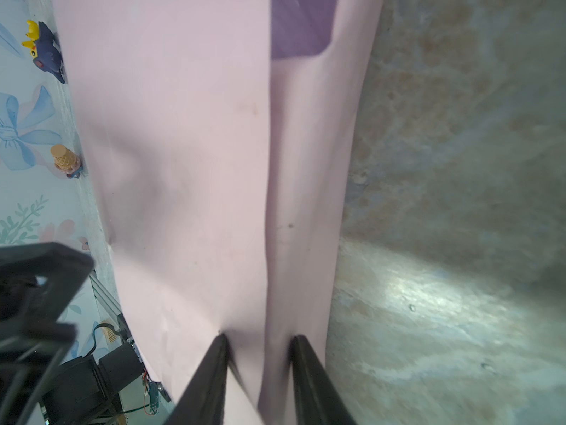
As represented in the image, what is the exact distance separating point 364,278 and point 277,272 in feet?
0.259

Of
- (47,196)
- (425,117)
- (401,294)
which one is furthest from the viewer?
(47,196)

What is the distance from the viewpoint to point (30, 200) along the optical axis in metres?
0.481

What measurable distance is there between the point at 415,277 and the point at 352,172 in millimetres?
56

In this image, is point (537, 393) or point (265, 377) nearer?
point (265, 377)

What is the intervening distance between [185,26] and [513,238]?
12.8cm

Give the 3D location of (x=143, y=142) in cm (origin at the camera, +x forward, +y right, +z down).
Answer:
(8.1, -5.0, -2.3)

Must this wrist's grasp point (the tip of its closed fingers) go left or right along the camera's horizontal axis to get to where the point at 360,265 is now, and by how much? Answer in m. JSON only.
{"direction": "right", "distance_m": 0.049}

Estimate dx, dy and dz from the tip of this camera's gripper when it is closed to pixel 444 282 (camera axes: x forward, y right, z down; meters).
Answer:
(0.018, 0.079, -0.021)

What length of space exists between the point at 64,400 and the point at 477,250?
51.0 centimetres

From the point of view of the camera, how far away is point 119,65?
0.077m

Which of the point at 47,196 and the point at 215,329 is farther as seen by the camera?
the point at 47,196

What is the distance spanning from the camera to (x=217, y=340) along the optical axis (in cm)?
8.6

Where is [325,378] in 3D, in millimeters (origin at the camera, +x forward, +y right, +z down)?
(70, 12, 45)

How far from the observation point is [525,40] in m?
0.084

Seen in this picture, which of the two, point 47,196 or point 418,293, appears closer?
point 418,293

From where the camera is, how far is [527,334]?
101 mm

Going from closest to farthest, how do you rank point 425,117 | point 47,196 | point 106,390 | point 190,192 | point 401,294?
1. point 190,192
2. point 425,117
3. point 401,294
4. point 106,390
5. point 47,196

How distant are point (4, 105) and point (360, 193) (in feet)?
2.307

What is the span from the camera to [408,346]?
130 mm

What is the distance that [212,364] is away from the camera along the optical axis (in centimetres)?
7.7

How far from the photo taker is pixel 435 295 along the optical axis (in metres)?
0.116

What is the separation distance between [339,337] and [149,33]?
6.59 inches

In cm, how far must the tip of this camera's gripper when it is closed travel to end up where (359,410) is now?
10.9

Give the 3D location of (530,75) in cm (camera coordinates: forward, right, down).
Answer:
(8.5, 8.0, -4.2)

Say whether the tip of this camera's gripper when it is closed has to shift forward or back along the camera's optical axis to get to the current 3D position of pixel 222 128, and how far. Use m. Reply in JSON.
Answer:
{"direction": "back", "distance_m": 0.035}

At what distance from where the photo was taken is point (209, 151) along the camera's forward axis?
6.4 cm
